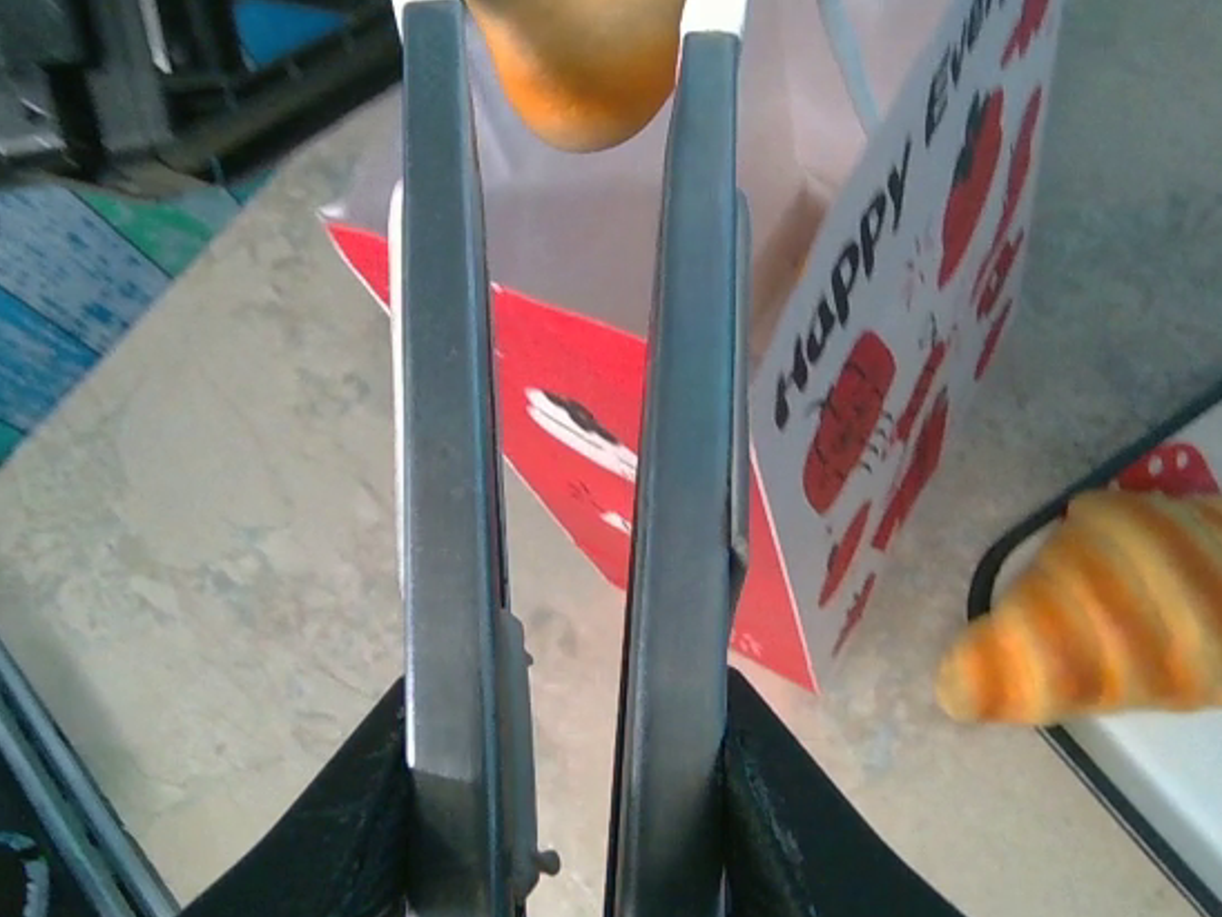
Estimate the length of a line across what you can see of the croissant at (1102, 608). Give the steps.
Actual span ≈ 8.1 cm
Edge pixels: (1102, 491), (1102, 715)
Span in the image = 715 − 491 = 224 px
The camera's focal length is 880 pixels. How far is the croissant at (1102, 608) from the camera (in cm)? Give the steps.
Depth = focal length × actual span / span in the image = 880 × 8.1 / 224 = 31.8 cm
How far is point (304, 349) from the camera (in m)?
0.552
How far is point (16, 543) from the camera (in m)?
0.554
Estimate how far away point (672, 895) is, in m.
0.075
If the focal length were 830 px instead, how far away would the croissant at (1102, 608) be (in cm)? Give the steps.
Depth = focal length × actual span / span in the image = 830 × 8.1 / 224 = 30.0 cm
